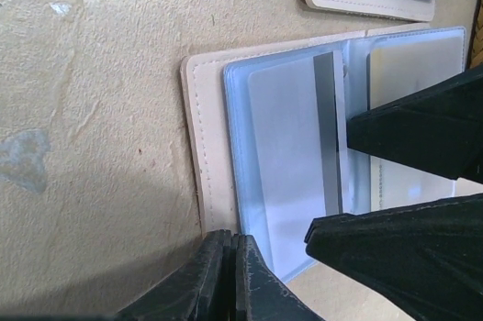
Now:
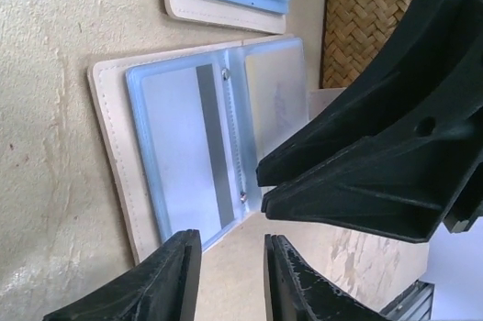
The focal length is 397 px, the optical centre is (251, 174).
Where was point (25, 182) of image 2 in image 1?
[151, 187]
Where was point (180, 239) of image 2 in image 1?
on the gripper
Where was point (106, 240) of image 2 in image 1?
hidden
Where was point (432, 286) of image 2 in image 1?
out of view
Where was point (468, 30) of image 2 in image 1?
out of view
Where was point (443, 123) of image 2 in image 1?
out of view
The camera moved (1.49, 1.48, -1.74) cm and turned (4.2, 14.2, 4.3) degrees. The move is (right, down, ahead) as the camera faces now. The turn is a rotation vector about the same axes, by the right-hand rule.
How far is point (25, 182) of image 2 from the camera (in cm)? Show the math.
In image 1: (151, 187)
Lens distortion: small
Without the rotation = (151, 187) rotated by (-4.2, -14.2, -4.3) degrees = (39, 231)
Parallax in y = 231 − 182 = 49 px
Pixels from centre = 231 − 174 = 57 px
Depth = (focal length × move down − pixels from centre × move ahead) / parallax = (397 × 1.48 − 57 × (-1.74)) / 49 = (587.56 − (-99.18)) / 49 = 686.74 / 49 = 14.0 cm
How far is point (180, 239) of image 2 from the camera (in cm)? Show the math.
In image 1: it moves with the camera, so can't triangulate
Depth by eye ≈ 12.8 cm
